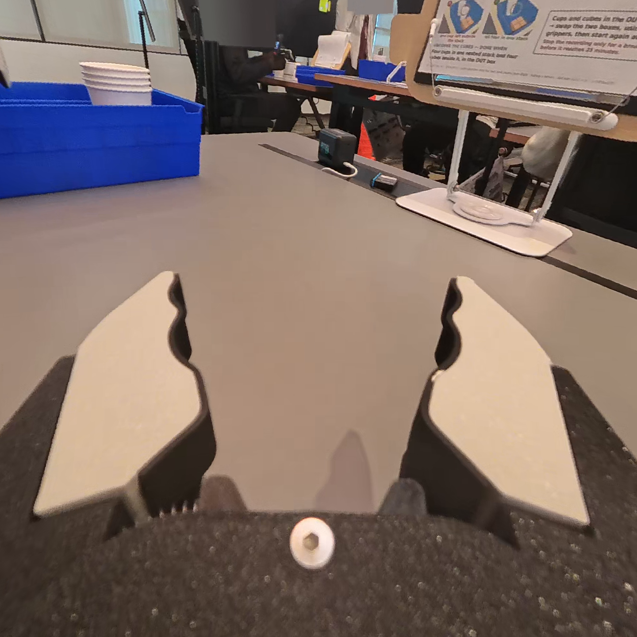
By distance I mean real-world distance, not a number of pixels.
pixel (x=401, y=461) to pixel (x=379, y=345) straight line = 9.5 cm
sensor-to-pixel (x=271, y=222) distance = 44.2 cm
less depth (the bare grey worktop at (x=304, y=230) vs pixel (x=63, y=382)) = pixel (x=63, y=382)
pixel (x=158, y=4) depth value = 410.8 cm
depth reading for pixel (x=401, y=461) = 20.3 cm
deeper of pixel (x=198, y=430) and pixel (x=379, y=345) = pixel (x=379, y=345)
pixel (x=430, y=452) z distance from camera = 7.2 cm
